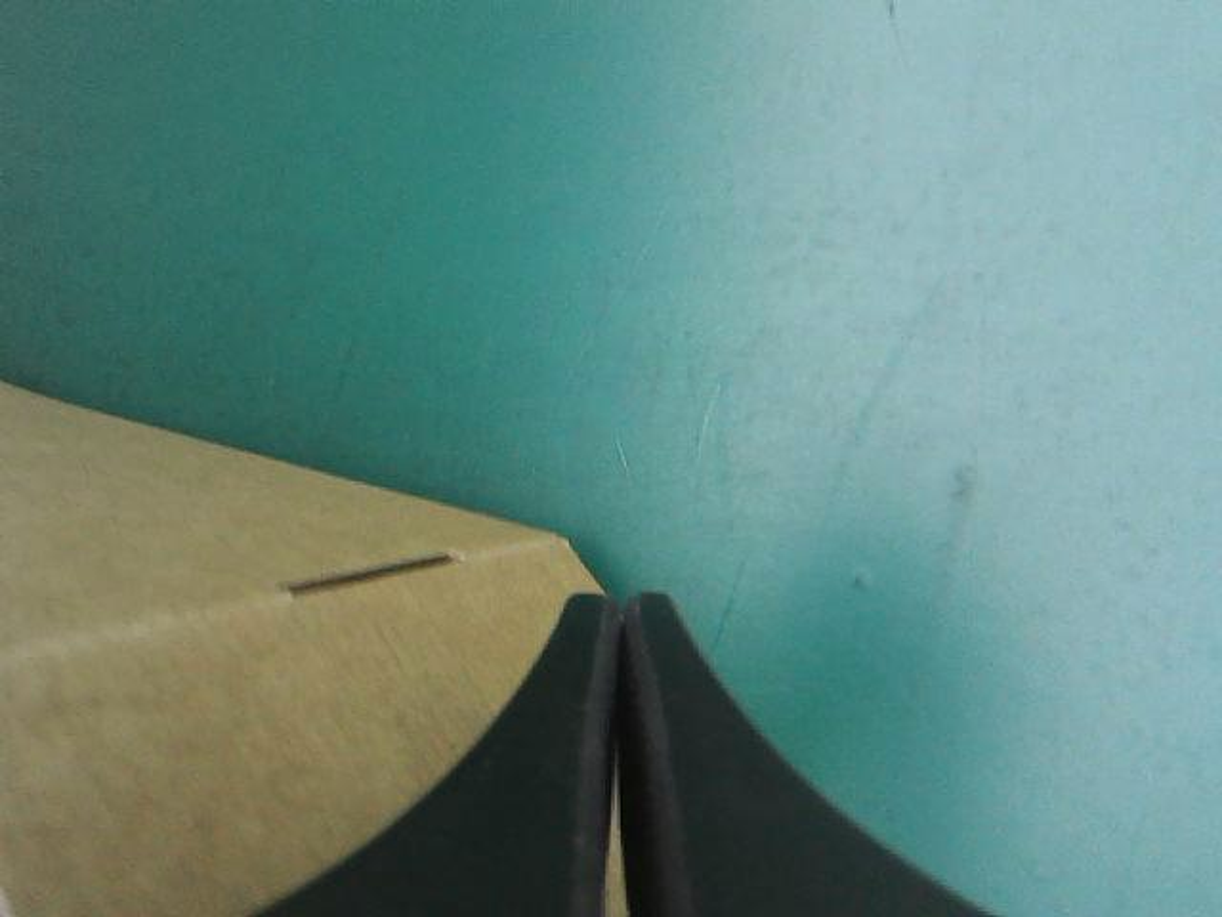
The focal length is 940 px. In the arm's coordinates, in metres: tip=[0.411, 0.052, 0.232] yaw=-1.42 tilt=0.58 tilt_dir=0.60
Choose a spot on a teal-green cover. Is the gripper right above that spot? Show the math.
Teal-green cover: at (860, 287)
Going straight down, the gripper lands at: (755, 611)
Offset right in the picture: about 0.030 m
Offset up in the picture: about 0.092 m
Picture right, in the arm's axes = (cos(yaw), sin(yaw)) = (cos(-1.42), sin(-1.42)) = (0.150, -0.989)
Picture up, in the arm's axes = (-sin(yaw), cos(yaw)) = (0.989, 0.150)
Move = offset right * picture right + offset up * picture up = 0.030 * (0.150, -0.989) + 0.092 * (0.989, 0.150) = (0.095, -0.016) m
Goal = tip + move = (0.411, 0.052) + (0.095, -0.016) = (0.506, 0.036) m
Distance to move = sqrt(0.095^2 + (-0.016)^2) = 0.096 m
Lined up (within 0.02 m)? 0.096 >= 0.02, so no
